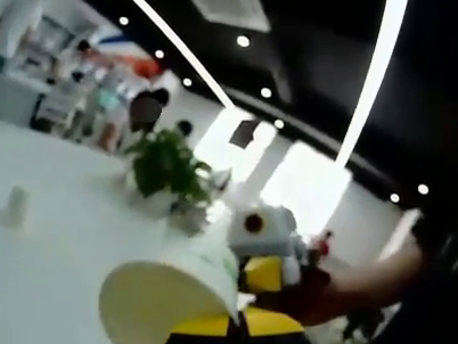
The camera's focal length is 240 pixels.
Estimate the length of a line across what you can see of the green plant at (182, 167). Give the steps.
Real size ≈ 29.7 cm
Edge pixels: (133, 167), (210, 167)
Size in pixels = 210 − 133 = 77 px
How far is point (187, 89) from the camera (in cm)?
617.8
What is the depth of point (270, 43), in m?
2.83
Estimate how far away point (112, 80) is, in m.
3.35
